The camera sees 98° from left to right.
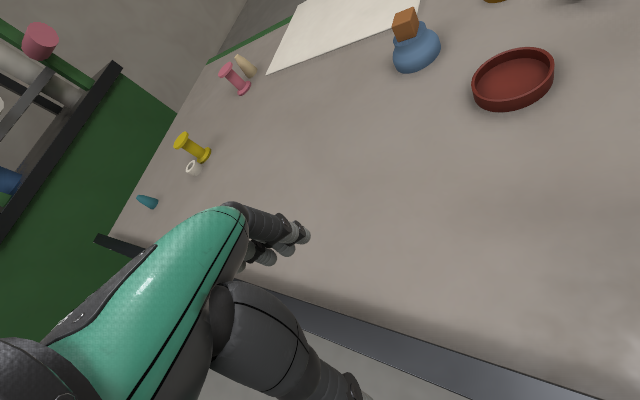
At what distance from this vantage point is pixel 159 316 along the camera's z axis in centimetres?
7.3

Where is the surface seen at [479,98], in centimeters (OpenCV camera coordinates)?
(26.2, -16.7, 46.1)

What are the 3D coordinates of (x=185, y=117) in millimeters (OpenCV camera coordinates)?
(-634, -389, 1323)

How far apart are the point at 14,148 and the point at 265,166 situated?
3.584 metres

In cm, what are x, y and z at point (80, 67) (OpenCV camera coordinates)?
(-272.6, -150.8, 319.5)

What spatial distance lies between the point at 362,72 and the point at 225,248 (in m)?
0.707

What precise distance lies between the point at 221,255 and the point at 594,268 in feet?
1.325

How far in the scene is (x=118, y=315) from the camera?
71 millimetres

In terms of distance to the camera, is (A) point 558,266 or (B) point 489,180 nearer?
(A) point 558,266

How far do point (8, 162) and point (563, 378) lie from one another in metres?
4.203

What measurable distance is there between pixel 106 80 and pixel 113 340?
196.3 centimetres

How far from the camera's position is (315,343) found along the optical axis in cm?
137.4

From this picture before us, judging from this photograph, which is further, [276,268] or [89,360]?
[276,268]

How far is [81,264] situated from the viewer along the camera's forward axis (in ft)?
4.881

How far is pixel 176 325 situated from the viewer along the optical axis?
7.3cm

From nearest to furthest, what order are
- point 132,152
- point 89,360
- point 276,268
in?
1. point 89,360
2. point 276,268
3. point 132,152

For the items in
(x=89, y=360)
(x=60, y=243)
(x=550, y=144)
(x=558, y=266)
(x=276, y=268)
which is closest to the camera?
(x=89, y=360)

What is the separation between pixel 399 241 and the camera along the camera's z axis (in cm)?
45.4

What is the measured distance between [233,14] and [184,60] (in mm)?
1357

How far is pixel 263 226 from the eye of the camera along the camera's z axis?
15.6cm

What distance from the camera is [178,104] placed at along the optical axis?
405.9 cm

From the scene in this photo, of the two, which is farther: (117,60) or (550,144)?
(117,60)

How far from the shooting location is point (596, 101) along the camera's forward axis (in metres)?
0.385
